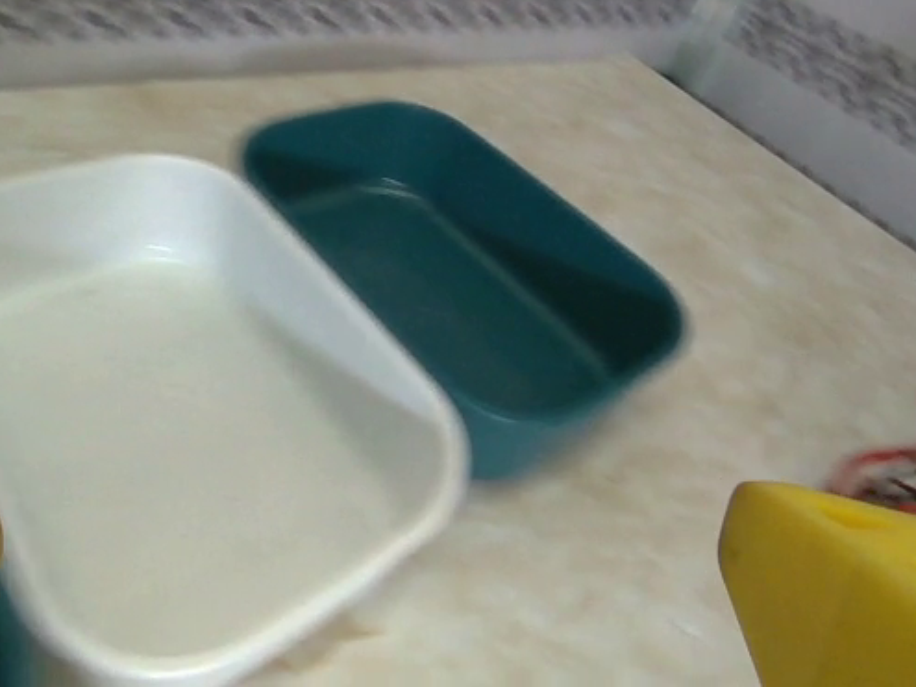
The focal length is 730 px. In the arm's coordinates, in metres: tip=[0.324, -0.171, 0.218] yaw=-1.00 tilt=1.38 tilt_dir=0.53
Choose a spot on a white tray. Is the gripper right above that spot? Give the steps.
White tray: pixel (211, 450)
Spot straight below the gripper: below the picture
Gap right in the picture ≈ -0.025 m
Gap up in the picture ≈ 0.152 m
Picture right, in the arm's axes = (cos(yaw), sin(yaw)) = (cos(-1.00), sin(-1.00)) = (0.540, -0.841)
Picture up, in the arm's axes = (-sin(yaw), cos(yaw)) = (0.841, 0.540)
Move = gap right × picture right + gap up × picture up = -0.025 × (0.540, -0.841) + 0.152 × (0.841, 0.540) = (0.114, 0.103) m
Target = tip + move = (0.324, -0.171) + (0.114, 0.103) = (0.438, -0.068) m
Length of the move = √(0.114² + 0.103²) = 0.154 m
Lined up (within 0.02 m)? 0.154 ≥ 0.02, so no
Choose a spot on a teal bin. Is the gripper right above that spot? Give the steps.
Teal bin: pixel (524, 308)
Spot straight below the gripper: below the picture
Gap right in the picture ≈ 0.142 m
Gap up in the picture ≈ 0.277 m
Picture right, in the arm's axes = (cos(yaw), sin(yaw)) = (cos(-1.00), sin(-1.00)) = (0.540, -0.841)
Picture up, in the arm's axes = (-sin(yaw), cos(yaw)) = (0.841, 0.540)
Move = gap right × picture right + gap up × picture up = 0.142 × (0.540, -0.841) + 0.277 × (0.841, 0.540) = (0.310, 0.030) m
Target = tip + move = (0.324, -0.171) + (0.310, 0.030) = (0.634, -0.141) m
Length of the move = √(0.310² + 0.030²) = 0.311 m
Lined up (within 0.02 m)? 0.311 ≥ 0.02, so no
